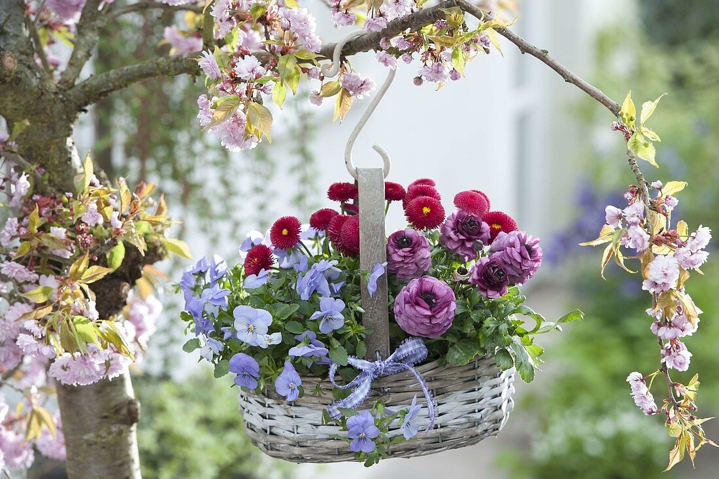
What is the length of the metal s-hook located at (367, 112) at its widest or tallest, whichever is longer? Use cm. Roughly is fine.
14 cm
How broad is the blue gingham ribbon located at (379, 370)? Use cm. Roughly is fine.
10 cm
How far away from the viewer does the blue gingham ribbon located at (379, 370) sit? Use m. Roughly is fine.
1.05 m
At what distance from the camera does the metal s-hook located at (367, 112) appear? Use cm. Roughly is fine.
107 cm
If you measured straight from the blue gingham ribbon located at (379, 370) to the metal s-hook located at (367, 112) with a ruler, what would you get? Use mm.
236 mm
